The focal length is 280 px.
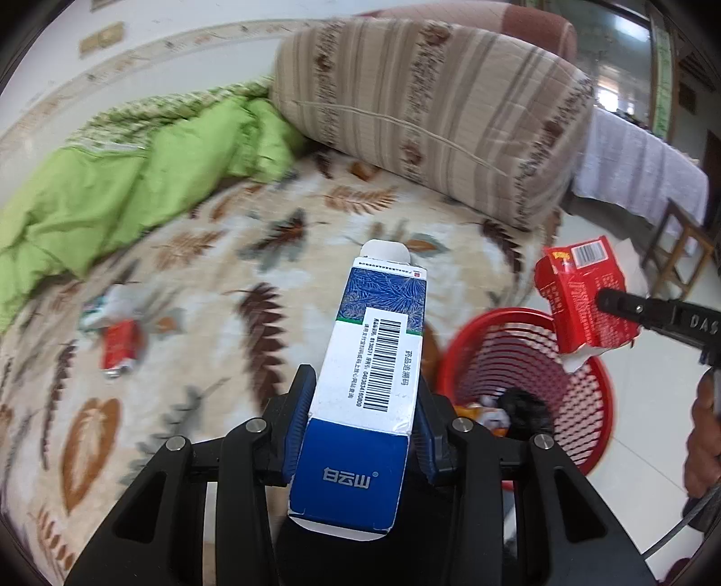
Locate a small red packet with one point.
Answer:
(120, 344)

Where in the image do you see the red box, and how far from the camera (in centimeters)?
(581, 297), 14.6 centimeters

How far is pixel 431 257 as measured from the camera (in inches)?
14.59

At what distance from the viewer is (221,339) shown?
0.286 m

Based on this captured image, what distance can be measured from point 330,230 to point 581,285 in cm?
36.9

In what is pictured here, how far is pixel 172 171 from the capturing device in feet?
1.717

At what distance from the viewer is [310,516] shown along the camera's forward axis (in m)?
0.065

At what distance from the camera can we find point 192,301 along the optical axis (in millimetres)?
336

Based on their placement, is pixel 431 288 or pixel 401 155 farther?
pixel 401 155

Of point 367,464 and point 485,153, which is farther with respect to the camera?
point 485,153

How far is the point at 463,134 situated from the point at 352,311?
1.388 ft

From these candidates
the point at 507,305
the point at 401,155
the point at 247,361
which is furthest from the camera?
the point at 401,155

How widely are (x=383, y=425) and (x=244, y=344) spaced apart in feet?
0.777

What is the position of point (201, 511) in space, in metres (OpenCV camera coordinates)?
(-0.046, 0.062, 0.053)

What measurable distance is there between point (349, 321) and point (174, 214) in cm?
66.3

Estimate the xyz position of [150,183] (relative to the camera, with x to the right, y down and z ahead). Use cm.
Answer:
(-52.4, -29.1, 49.9)

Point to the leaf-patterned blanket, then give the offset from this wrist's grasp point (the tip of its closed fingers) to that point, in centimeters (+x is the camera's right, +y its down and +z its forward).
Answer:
(202, 280), offset (-23.6, -6.5, 23.8)

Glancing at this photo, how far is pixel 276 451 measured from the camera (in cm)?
6.9

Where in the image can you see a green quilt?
(111,194)

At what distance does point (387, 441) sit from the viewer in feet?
0.262

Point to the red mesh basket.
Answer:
(586, 433)

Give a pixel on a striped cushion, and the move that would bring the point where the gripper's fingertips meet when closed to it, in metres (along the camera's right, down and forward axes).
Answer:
(428, 108), offset (0.124, -0.379, 0.270)

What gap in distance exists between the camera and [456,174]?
0.435m
